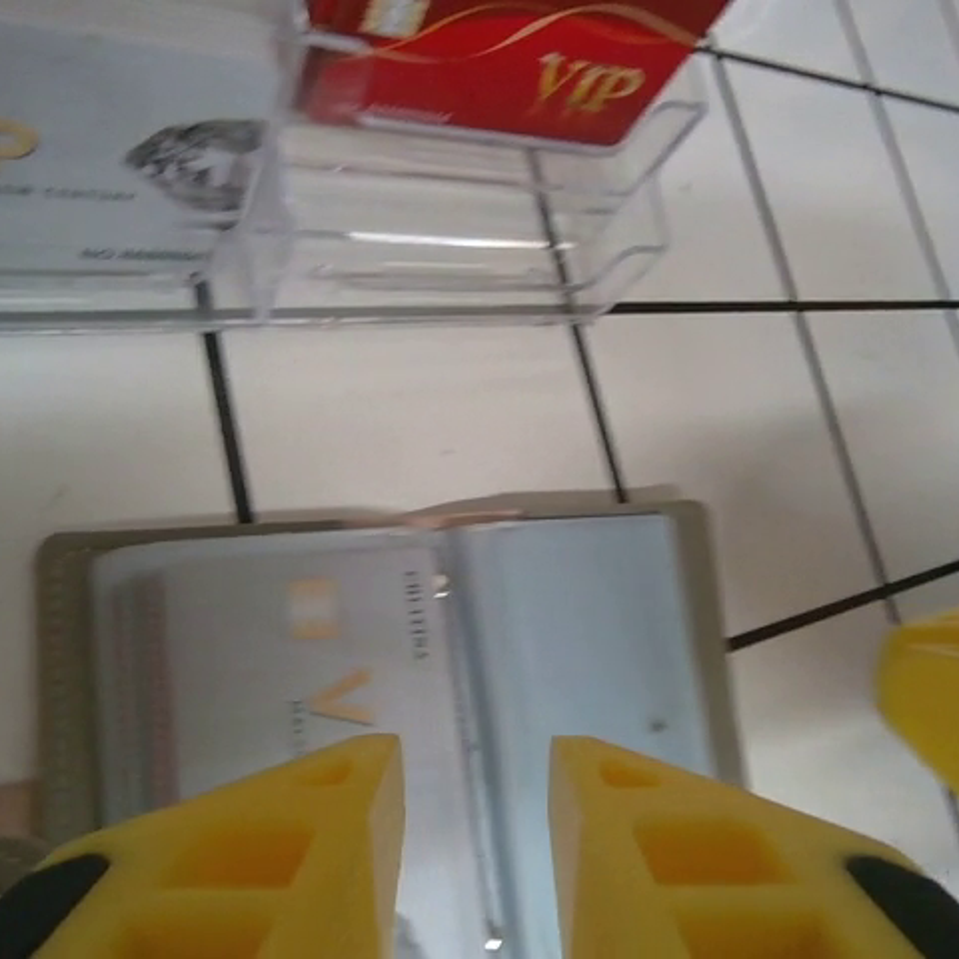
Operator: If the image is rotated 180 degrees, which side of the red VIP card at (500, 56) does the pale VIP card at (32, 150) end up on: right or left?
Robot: right
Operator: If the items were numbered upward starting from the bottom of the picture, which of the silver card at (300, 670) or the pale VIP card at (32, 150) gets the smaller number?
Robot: the silver card
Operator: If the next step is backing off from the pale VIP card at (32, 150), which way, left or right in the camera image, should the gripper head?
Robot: right
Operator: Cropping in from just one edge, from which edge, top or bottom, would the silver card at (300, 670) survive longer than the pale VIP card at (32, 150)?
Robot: top
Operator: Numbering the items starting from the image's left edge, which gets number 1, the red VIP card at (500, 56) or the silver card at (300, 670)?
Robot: the silver card
